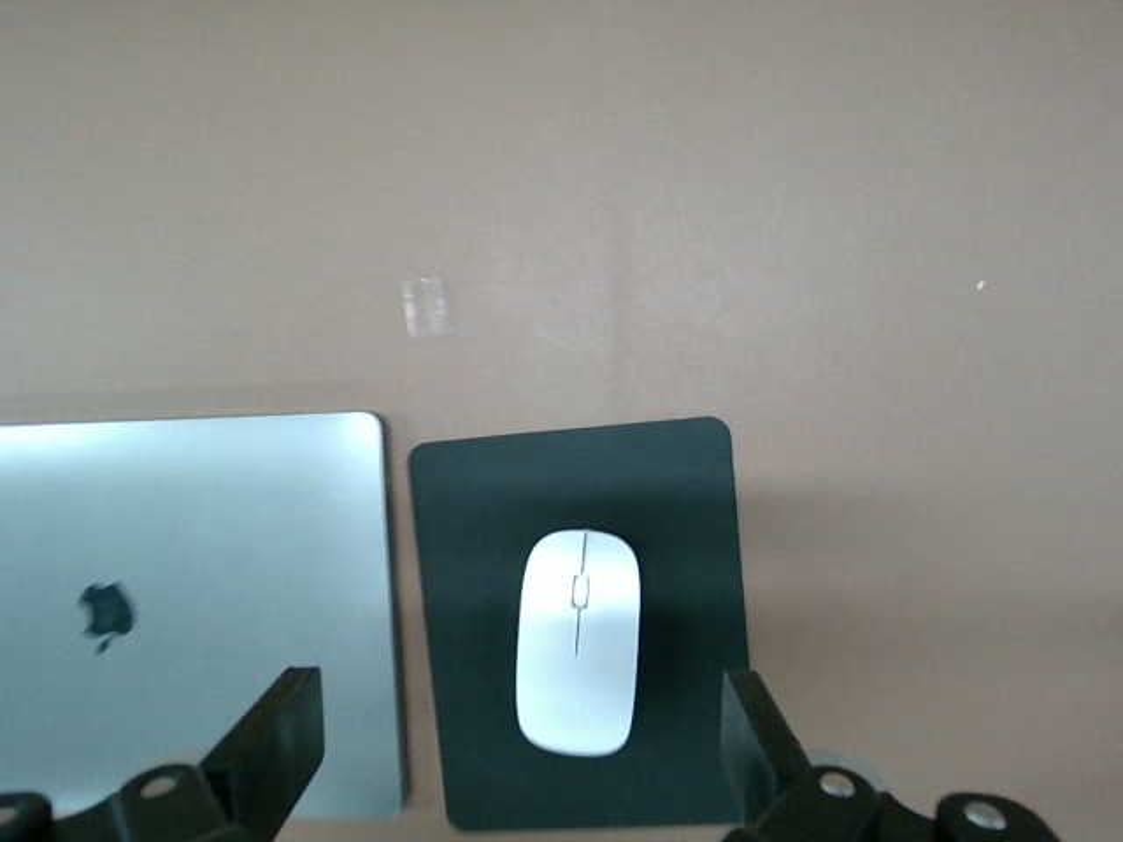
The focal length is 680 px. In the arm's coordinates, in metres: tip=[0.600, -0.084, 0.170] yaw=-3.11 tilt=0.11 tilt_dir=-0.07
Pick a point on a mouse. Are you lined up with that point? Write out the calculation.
Mouse: at (579, 604)
Where the gripper would land: (584, 530)
Error right in the picture ≈ -0.001 m
Error up in the picture ≈ -0.033 m
Picture right, in the arm's axes = (cos(yaw), sin(yaw)) = (cos(-3.11), sin(-3.11)) = (-1.000, -0.032)
Picture up, in the arm's axes = (-sin(yaw), cos(yaw)) = (0.032, -1.000)
Move = error right × picture right + error up × picture up = -0.001 × (-1.000, -0.032) + (-0.033) × (0.032, -1.000) = (0.000, 0.033) m
New position = tip + move = (0.600, -0.084) + (0.000, 0.033) = (0.600, -0.051) m
Distance to move = √(0.000² + 0.033²) = 0.033 m
Lined up (within 0.02 m)? 0.033 ≥ 0.02, so no
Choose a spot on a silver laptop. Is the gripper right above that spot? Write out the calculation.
Silver laptop: at (185, 560)
Where the gripper would land: (584, 530)
Error right in the picture ≈ -0.208 m
Error up in the picture ≈ -0.017 m
Picture right, in the arm's axes = (cos(yaw), sin(yaw)) = (cos(-3.11), sin(-3.11)) = (-1.000, -0.032)
Picture up, in the arm's axes = (-sin(yaw), cos(yaw)) = (0.032, -1.000)
Move = error right × picture right + error up × picture up = -0.208 × (-1.000, -0.032) + (-0.017) × (0.032, -1.000) = (0.207, 0.024) m
New position = tip + move = (0.600, -0.084) + (0.207, 0.024) = (0.807, -0.060) m
Distance to move = √(0.207² + 0.024²) = 0.208 m
Lined up (within 0.02 m)? 0.208 ≥ 0.02, so no
